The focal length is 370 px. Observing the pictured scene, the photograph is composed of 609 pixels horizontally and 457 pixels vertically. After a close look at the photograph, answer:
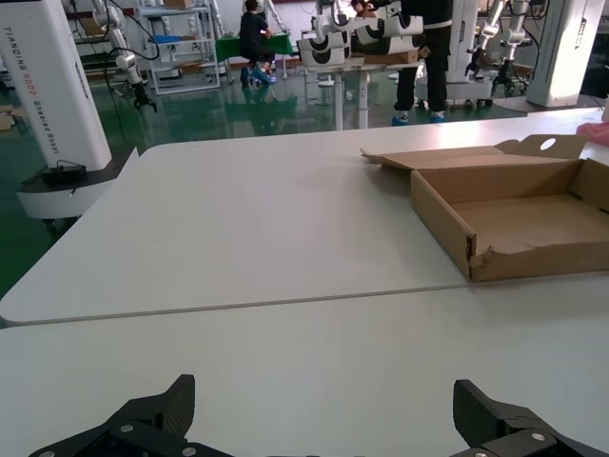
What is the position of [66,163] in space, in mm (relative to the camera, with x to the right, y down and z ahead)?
(-1252, -336, 1963)

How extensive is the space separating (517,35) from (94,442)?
4301 mm

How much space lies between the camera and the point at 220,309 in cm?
36.3

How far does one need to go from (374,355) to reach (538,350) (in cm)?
13.0

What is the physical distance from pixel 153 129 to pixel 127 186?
3242 mm

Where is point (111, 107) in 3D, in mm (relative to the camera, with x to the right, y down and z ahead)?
(-2219, -1395, 4323)

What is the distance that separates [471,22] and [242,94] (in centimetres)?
268.1

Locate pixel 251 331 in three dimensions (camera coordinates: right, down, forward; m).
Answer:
(-0.045, 0.094, 0.336)

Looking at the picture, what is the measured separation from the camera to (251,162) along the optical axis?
72.2 cm

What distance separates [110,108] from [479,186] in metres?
4.686

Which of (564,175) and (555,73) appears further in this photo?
(555,73)

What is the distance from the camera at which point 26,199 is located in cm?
188.1

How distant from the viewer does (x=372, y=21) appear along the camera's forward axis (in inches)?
77.54

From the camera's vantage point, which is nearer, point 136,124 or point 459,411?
point 459,411

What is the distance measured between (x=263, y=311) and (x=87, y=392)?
6.12 inches

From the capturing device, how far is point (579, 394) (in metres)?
0.262

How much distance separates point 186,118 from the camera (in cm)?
389.0

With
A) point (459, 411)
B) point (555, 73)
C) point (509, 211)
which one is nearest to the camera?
point (459, 411)

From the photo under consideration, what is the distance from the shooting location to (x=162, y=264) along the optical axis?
439 mm

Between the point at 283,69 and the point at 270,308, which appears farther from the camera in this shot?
the point at 283,69

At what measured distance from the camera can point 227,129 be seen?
11.541 ft

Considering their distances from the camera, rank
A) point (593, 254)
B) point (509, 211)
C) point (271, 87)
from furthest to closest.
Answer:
point (271, 87) > point (509, 211) > point (593, 254)

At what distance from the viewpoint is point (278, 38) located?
14.750ft
